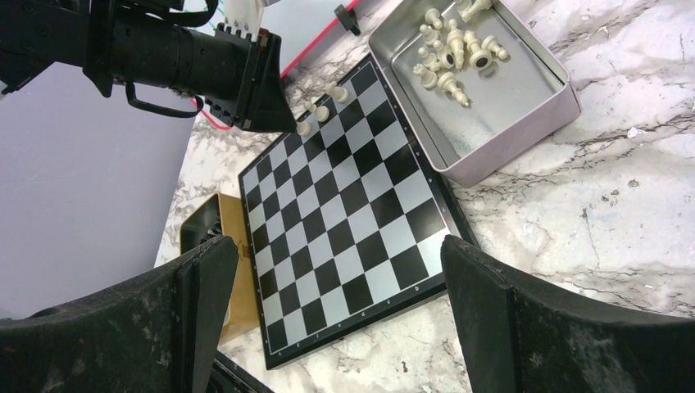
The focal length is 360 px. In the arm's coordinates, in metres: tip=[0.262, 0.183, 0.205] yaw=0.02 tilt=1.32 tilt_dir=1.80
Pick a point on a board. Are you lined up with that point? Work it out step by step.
Board: at (344, 188)
Where the gripper would land if lowered straight down: (494, 287)
Error right in the picture ≈ -0.138 m
Error up in the picture ≈ 0.118 m
Picture right, in the arm's axes = (cos(yaw), sin(yaw)) = (cos(0.02), sin(0.02)) = (1.000, 0.020)
Picture up, in the arm's axes = (-sin(yaw), cos(yaw)) = (-0.020, 1.000)
Move = error right × picture right + error up × picture up = -0.138 × (1.000, 0.020) + 0.118 × (-0.020, 1.000) = (-0.140, 0.115) m
New position = tip + move = (0.262, 0.183) + (-0.140, 0.115) = (0.122, 0.298) m
Length of the move = √((-0.140)² + 0.115²) = 0.181 m
Lined up (within 0.02 m)? 0.181 ≥ 0.02, so no
